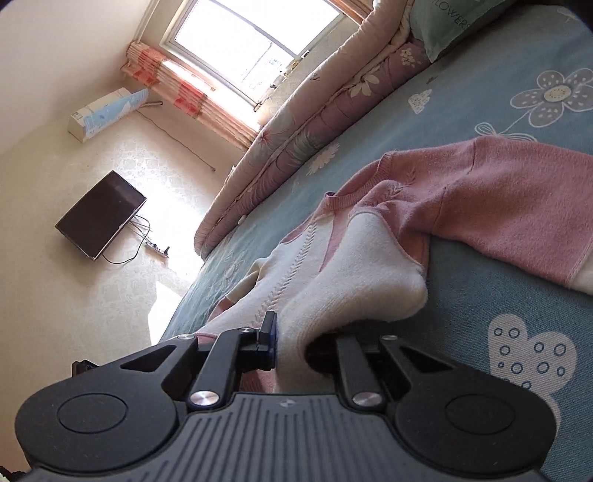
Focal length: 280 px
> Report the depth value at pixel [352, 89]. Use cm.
78.5 centimetres
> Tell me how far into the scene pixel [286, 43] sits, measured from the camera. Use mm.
1994 millimetres
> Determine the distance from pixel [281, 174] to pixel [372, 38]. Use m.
0.649 metres
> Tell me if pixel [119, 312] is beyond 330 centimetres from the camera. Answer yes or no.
no
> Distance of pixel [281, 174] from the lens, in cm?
109.9 centimetres
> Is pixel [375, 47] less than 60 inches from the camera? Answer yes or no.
yes
